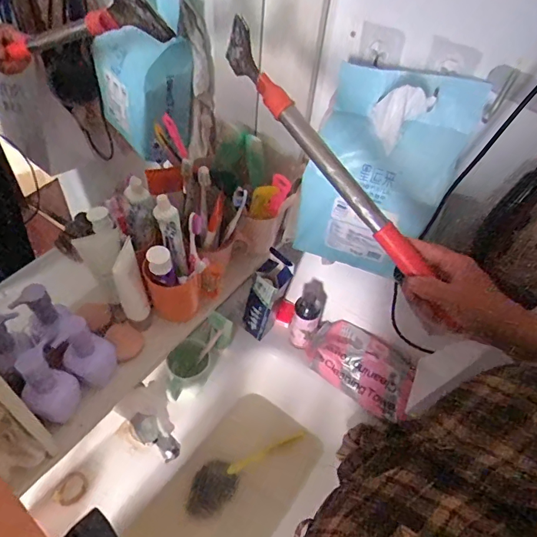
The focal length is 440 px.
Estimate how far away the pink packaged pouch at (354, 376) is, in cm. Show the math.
Edge pixels: (316, 330), (407, 401)
True size ~ 23.4 cm
Apparent size = sqrt((407 - 316)**2 + (401 - 330)**2) = 115 px
Depth = focal length * true size / apparent size = 440 * 23.4 / 115 = 89.5 cm
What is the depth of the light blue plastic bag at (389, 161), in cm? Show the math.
Edge pixels: (419, 70), (351, 265)
True size ~ 26.3 cm
Apparent size = sqrt((419 - 351)**2 + (265 - 70)**2) = 207 px
Depth = focal length * true size / apparent size = 440 * 26.3 / 207 = 55.9 cm
